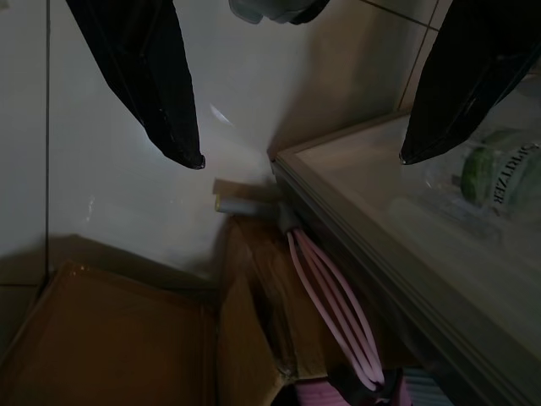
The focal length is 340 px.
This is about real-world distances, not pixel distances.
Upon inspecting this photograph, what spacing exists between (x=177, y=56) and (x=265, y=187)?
52.4 cm

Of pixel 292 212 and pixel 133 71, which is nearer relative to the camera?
pixel 133 71

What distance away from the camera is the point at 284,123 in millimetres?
567

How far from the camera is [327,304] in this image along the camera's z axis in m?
0.377

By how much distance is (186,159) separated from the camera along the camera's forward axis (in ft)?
0.330

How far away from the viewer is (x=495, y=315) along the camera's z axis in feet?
0.742

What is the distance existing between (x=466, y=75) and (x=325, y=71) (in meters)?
0.514

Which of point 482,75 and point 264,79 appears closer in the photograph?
point 482,75

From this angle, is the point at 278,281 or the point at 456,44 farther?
the point at 278,281

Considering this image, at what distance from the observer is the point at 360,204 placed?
370 mm

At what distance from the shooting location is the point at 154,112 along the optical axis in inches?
3.07

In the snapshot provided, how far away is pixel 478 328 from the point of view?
22.2 cm

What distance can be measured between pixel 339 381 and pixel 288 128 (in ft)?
1.295

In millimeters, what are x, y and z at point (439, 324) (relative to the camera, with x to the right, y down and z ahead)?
(120, 82, 236)

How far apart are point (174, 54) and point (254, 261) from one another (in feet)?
1.431

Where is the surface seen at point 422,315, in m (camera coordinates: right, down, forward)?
(0.114, 0.080, 0.250)

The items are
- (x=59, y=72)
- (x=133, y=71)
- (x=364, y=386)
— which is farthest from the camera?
(x=59, y=72)

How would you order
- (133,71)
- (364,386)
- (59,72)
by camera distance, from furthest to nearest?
(59,72) → (364,386) → (133,71)

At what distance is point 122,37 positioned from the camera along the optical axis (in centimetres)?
6.4

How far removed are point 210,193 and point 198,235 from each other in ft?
0.280

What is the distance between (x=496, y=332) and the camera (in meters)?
0.215

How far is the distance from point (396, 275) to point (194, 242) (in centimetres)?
41.5

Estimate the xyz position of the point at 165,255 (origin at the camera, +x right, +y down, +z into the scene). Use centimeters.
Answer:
(-19.1, 8.4, 61.4)
